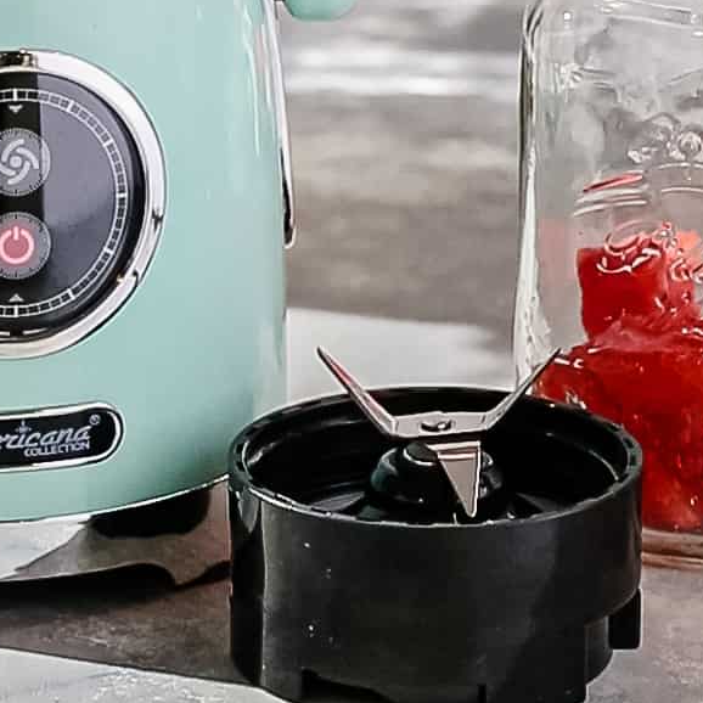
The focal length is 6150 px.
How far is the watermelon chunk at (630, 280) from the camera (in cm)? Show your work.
Edge pixels: (579, 295), (693, 280)
Physical span ≈ 2.2 cm
Span in pixels = √((693 − 579)² + (295 − 280)²) = 115 px
Distance = focal length × physical span ÷ span in pixels = 6150 × 2.2 ÷ 115 = 117.7 cm
